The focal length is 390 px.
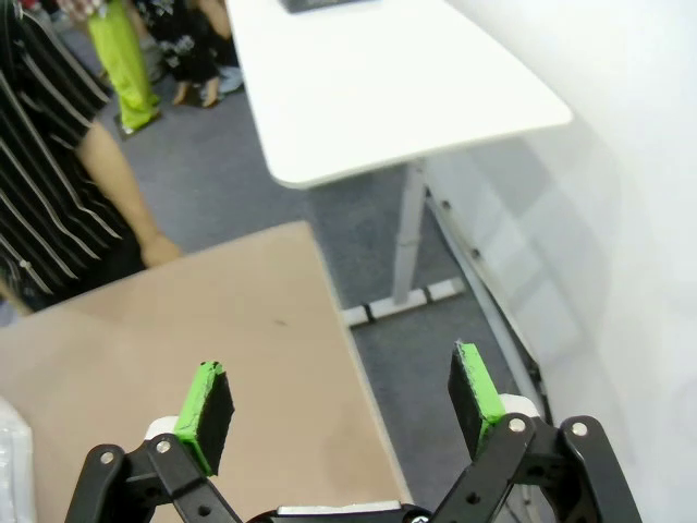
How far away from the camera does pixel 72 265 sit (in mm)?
689

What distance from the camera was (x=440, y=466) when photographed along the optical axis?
1168 mm

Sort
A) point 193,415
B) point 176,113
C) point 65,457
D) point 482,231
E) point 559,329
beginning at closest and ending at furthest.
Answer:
point 193,415
point 65,457
point 559,329
point 482,231
point 176,113

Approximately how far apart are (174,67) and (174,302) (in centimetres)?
210.8

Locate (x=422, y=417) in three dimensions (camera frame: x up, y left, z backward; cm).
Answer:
(-50.2, -24.5, -125.3)

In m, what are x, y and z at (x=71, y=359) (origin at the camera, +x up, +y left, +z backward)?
(-0.130, 0.401, -0.460)

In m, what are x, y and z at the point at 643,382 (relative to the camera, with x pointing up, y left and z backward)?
(-0.277, -0.713, -0.741)

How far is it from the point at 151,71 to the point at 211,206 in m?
1.387

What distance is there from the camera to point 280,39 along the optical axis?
2.690ft

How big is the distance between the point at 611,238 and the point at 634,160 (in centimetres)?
20.4

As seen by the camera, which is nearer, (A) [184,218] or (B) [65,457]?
(B) [65,457]

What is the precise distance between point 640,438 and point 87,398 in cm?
119.2

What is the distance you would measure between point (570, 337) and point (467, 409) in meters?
1.117

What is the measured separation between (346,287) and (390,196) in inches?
19.04

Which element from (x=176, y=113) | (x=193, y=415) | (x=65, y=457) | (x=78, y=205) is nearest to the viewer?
(x=193, y=415)

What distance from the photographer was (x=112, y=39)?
5.135ft

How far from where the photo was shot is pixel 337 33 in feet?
2.701

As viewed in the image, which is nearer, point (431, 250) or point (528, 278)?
point (528, 278)

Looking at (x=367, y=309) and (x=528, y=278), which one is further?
(x=367, y=309)

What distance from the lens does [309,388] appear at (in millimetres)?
439

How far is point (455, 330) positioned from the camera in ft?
4.610

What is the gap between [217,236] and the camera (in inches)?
65.29

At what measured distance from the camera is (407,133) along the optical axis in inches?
24.83
